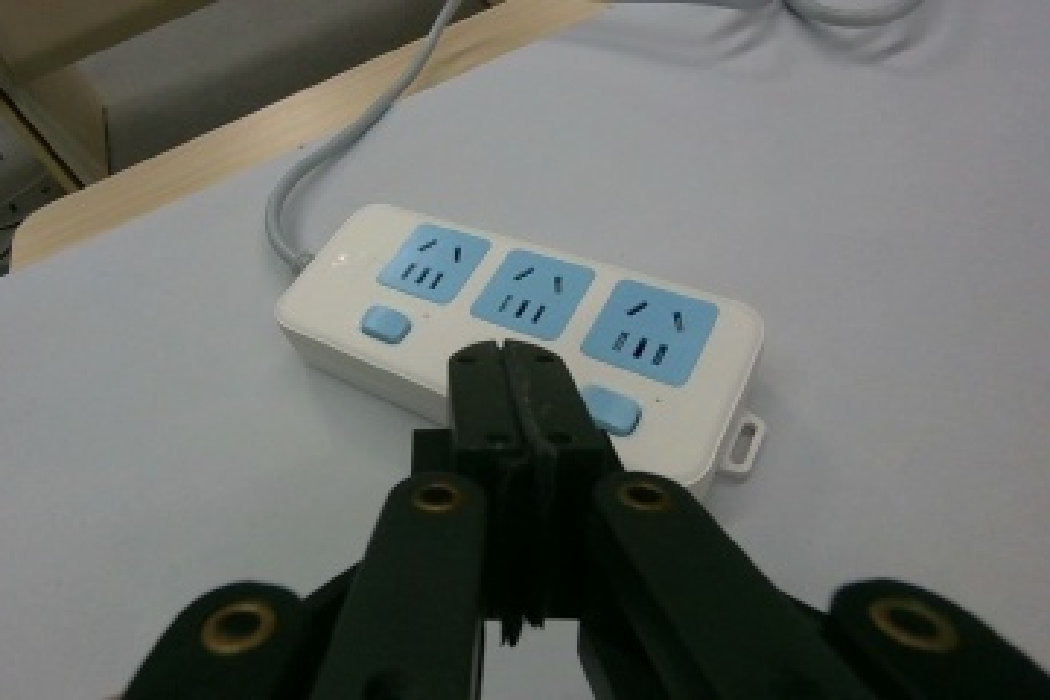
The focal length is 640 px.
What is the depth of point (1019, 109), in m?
0.265
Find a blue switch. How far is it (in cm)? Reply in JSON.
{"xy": [613, 409], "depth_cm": 18.6}
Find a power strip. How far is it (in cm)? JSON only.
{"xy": [421, 284], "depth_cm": 23.4}
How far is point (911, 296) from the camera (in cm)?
22.3
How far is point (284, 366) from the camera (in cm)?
26.5
